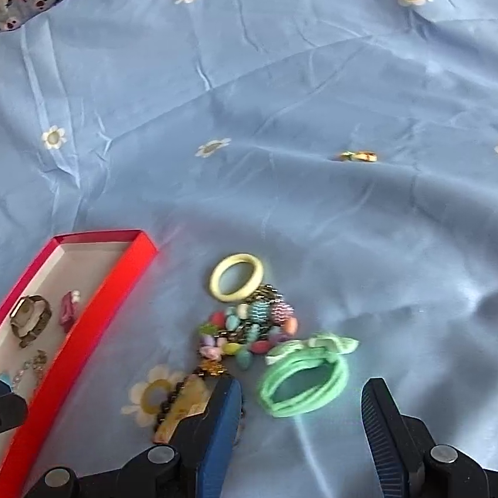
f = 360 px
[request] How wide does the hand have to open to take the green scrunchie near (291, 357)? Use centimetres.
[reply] 4.4
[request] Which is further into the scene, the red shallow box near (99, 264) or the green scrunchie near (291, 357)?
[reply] red shallow box
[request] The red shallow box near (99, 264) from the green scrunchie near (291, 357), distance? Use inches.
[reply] 10.9
